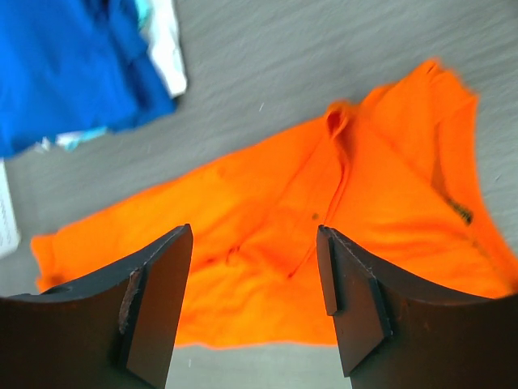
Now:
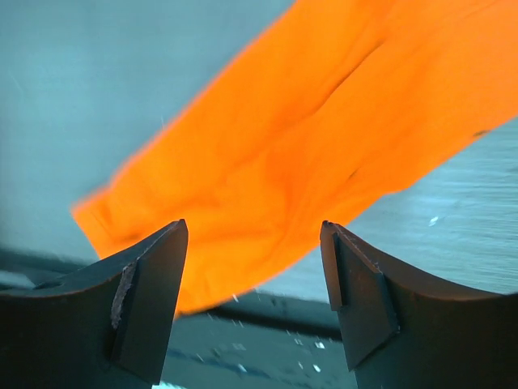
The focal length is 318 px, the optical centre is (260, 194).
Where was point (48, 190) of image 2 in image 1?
out of view
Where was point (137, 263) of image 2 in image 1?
on the gripper
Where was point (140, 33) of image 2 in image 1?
hidden
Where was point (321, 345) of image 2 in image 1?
out of view
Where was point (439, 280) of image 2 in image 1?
on the gripper
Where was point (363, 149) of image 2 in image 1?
out of view
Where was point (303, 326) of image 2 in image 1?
out of view
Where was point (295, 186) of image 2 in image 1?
out of view
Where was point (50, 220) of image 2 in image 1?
out of view
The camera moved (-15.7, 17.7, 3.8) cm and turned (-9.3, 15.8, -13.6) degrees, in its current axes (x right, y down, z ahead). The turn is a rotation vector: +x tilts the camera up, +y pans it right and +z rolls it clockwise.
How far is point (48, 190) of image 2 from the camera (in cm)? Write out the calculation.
Same point in image 1: out of view, so can't triangulate
Depth by eye ≈ 39.0 cm
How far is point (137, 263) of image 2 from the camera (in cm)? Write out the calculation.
Same point in image 1: it moves with the camera, so can't triangulate
Depth by eye ≈ 9.5 cm
